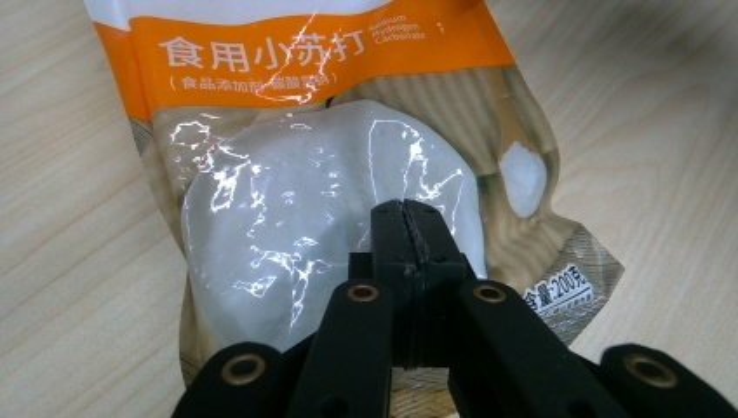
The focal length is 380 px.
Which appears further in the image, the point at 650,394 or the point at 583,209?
the point at 583,209

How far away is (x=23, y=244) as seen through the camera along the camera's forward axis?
126 mm

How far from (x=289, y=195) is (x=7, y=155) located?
110 mm

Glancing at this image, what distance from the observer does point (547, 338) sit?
0.191ft

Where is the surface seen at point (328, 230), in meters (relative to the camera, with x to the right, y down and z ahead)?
(-0.012, 0.006, 0.110)

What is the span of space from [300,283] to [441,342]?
43 mm

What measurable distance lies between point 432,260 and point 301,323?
0.150 ft

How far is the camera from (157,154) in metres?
0.111

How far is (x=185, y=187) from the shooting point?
0.108 m

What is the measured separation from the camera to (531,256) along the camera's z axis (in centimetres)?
12.1

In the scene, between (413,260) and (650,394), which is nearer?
(650,394)

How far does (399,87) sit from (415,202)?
2.12 inches

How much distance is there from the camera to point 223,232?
4.15 inches

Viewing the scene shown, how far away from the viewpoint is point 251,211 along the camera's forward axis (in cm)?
10.9

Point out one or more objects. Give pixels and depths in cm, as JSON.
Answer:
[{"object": "bag", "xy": [348, 157], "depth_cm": 12.0}, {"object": "baking soda pouch", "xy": [331, 175], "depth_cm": 11.7}]

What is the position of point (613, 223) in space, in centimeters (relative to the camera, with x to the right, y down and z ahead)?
(9.7, 0.6, 14.8)

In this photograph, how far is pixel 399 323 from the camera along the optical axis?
77 mm

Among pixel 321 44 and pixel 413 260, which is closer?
pixel 413 260
